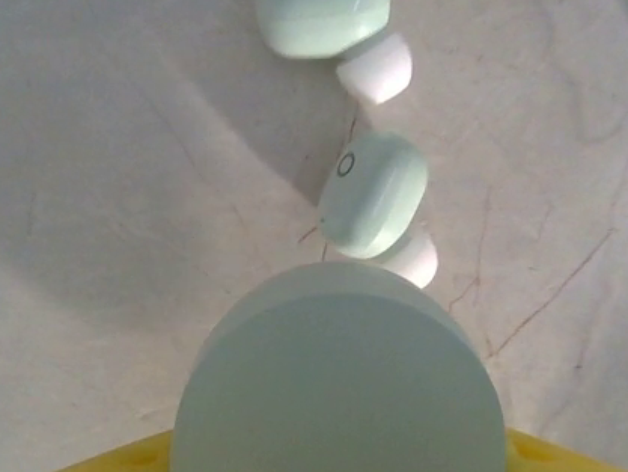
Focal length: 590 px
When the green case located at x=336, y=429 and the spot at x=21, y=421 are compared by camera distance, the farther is the spot at x=21, y=421.
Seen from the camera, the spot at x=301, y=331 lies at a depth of 7 centimeters.
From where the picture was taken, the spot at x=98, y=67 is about 10 centimeters away.
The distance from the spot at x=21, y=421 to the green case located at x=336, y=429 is 7 centimeters.
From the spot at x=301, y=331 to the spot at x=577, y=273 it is 7 centimeters.
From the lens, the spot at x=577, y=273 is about 11 centimeters away.
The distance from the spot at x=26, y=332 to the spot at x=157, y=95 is 5 centimeters.
